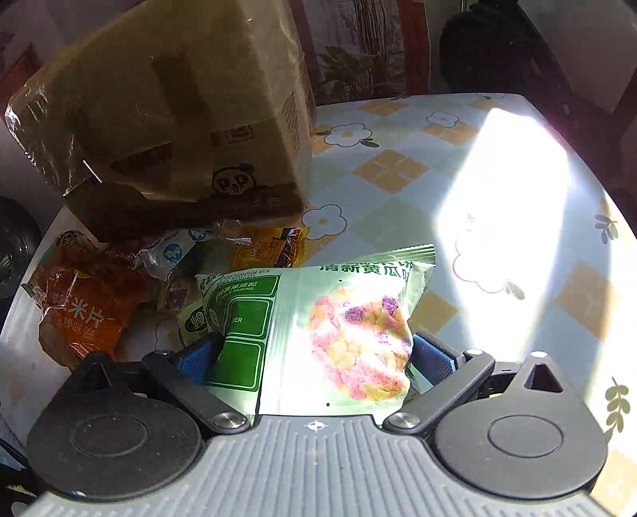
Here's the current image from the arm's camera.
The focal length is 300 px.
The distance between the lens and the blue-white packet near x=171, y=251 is 22.9 cm.
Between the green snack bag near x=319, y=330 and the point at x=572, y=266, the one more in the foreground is the green snack bag near x=319, y=330.
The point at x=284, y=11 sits 21.3 cm from the camera.
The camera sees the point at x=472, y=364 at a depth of 7.8 cm.
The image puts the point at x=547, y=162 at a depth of 24.1 cm.
